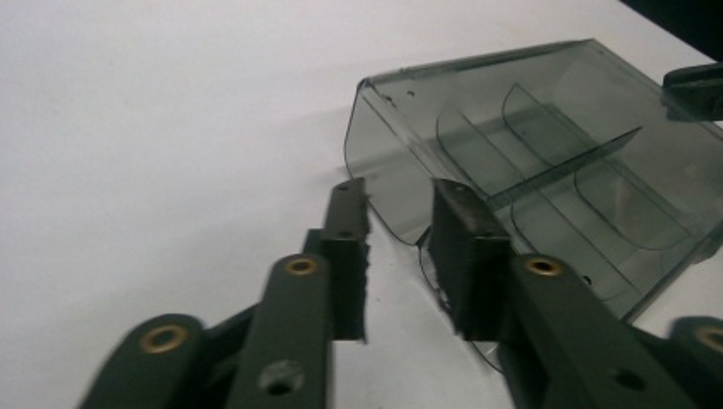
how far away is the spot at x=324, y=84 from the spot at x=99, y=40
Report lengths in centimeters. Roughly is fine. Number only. 12
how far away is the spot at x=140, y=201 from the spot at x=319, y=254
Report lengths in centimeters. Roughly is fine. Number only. 11
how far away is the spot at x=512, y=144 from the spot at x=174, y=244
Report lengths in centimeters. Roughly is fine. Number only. 19
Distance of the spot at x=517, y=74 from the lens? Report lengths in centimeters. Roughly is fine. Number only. 21
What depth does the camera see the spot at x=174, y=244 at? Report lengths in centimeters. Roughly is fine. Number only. 14
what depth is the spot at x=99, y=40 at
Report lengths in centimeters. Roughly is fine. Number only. 20
